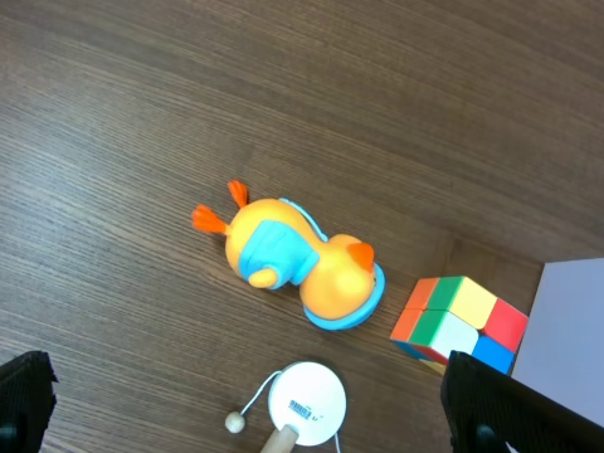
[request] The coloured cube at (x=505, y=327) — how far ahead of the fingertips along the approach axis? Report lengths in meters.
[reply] 0.120 m
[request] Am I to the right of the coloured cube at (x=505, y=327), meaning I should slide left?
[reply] no
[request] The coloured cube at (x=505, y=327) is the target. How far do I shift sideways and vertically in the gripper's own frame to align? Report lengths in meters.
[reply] right 0.153 m / down 0.088 m
